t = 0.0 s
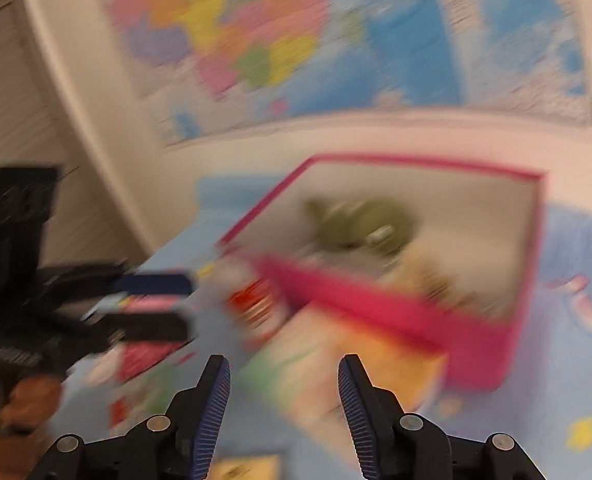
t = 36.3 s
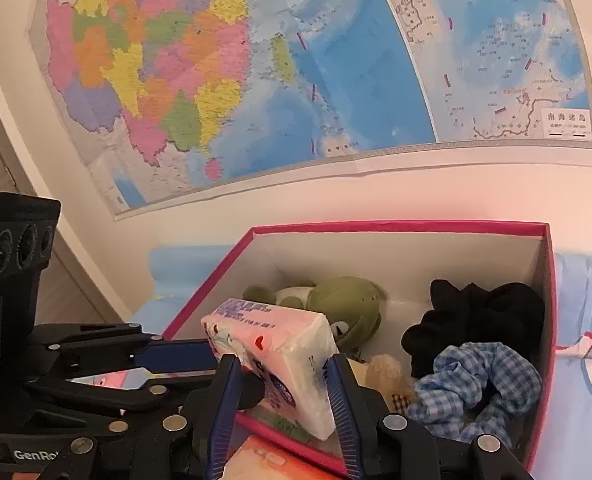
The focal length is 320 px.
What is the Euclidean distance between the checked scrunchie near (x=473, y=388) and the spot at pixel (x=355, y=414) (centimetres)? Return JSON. {"answer_cm": 9.9}
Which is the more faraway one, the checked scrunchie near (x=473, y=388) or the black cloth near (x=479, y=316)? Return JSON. {"answer": "black cloth"}
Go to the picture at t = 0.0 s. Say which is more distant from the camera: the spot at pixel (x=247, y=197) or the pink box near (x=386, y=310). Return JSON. {"answer": "spot at pixel (x=247, y=197)"}
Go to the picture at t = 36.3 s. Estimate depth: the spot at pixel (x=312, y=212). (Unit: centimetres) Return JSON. {"answer_cm": 34.5}
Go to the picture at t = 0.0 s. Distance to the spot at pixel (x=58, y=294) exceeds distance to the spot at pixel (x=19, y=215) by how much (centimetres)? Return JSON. {"answer_cm": 3.6}
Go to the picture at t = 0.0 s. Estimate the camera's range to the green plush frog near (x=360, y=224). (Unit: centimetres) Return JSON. {"answer_cm": 33.4}
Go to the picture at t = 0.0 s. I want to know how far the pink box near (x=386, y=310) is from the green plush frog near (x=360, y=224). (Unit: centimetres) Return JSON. {"answer_cm": 14.6}
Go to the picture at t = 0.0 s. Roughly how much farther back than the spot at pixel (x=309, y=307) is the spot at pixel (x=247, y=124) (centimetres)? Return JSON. {"answer_cm": 26.4}
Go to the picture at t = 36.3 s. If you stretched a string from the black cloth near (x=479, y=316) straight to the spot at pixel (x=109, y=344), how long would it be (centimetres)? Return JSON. {"answer_cm": 23.6}
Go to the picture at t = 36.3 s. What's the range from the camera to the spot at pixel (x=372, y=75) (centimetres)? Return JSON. {"answer_cm": 21.9}
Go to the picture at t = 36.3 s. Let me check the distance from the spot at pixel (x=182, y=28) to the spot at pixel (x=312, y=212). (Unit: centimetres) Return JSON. {"answer_cm": 25.8}
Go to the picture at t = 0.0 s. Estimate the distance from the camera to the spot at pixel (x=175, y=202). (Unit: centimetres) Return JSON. {"answer_cm": 100.0}
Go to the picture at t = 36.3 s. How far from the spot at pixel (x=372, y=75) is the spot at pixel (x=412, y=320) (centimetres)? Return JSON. {"answer_cm": 20.9}
